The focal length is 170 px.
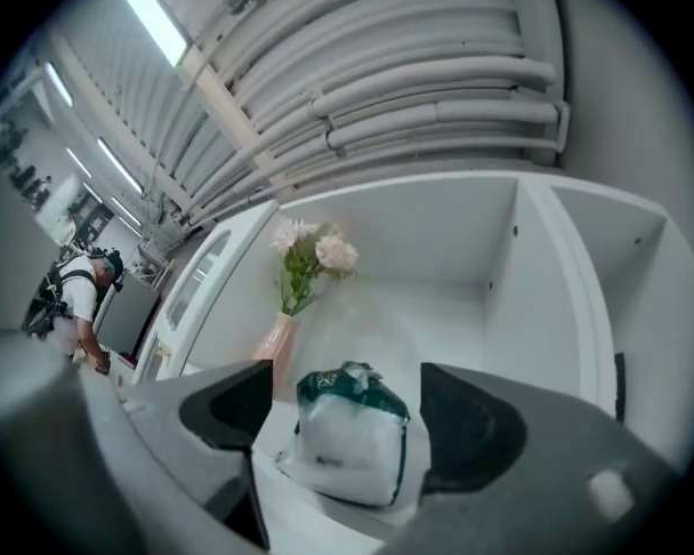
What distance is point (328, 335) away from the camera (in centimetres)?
37.7

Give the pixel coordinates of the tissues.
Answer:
(348, 442)

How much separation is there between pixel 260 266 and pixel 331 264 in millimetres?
148

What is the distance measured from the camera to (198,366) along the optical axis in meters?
0.188

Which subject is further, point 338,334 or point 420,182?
point 338,334

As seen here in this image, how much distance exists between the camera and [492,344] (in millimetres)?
216

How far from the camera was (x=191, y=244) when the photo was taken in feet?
7.230

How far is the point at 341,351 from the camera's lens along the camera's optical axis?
1.132 feet

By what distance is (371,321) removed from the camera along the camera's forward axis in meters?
0.359

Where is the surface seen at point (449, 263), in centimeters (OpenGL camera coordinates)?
(18.8, 2.6, -29.1)

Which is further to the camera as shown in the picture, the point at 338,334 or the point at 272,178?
the point at 272,178

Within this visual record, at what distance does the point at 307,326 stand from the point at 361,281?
169 millimetres

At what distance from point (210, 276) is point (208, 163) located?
2.317 meters

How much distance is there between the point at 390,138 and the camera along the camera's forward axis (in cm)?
67.7

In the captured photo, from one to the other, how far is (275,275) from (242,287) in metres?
0.072

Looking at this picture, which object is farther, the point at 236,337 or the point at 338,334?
the point at 338,334

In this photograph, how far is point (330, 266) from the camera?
0.246 metres

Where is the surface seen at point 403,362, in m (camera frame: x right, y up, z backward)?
(0.104, -0.156, -0.291)
